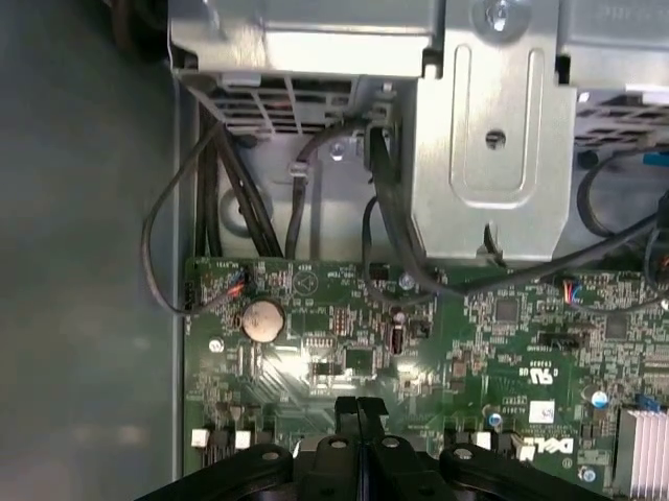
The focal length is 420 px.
Q: what is distance of point column 25, row 128 to the camera
I need it in mm. Number only.
A: 101
Q: Guess how far point column 247, row 96 is from the lens. I need it in mm. Number only.
A: 150
Q: I'd like the distance from the camera to point column 137, row 173. I need it in mm. Number only.
A: 160
Q: What distance is point column 69, row 327 from the camera at (mm)? Number only.
A: 119
Q: how far away is point column 142, row 475 from the camera in this shot
I need it in mm. Number only.
A: 172
Q: Pick the nearer of point column 131, row 22 and point column 585, row 329.
A: point column 131, row 22
